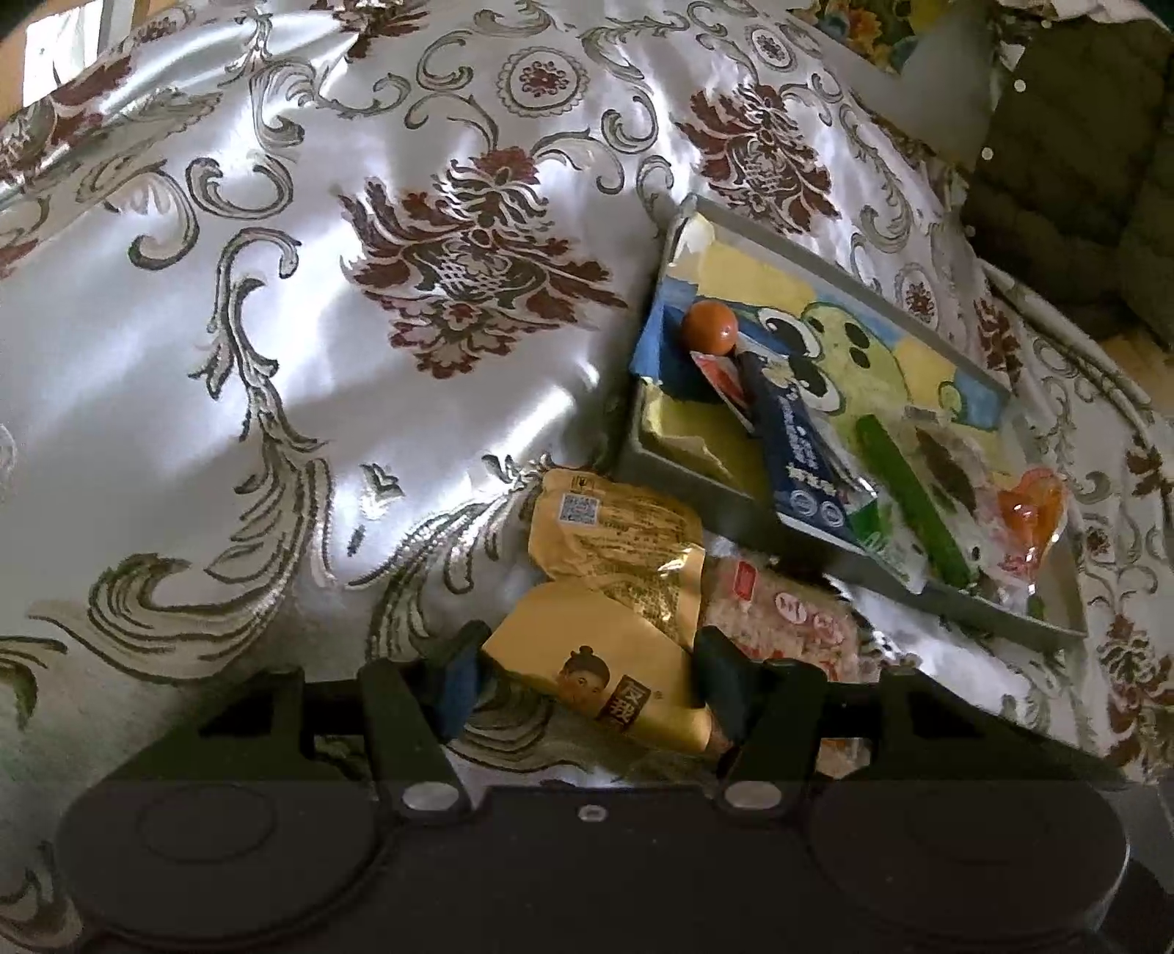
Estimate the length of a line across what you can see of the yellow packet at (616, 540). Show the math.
True size: about 6.0 cm
Opposite edges: (538, 500), (700, 584)
Apparent size = sqrt((700 - 538)^2 + (584 - 500)^2) = 182 px
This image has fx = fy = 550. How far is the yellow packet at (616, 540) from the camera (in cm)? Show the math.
Depth = focal length * true size / apparent size = 550 * 6.0 / 182 = 18.1 cm
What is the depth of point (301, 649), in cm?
11.3
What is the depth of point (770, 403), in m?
0.255
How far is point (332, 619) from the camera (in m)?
0.124
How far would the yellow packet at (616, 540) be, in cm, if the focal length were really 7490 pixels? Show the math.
Depth = focal length * true size / apparent size = 7490 * 6.0 / 182 = 246.9 cm
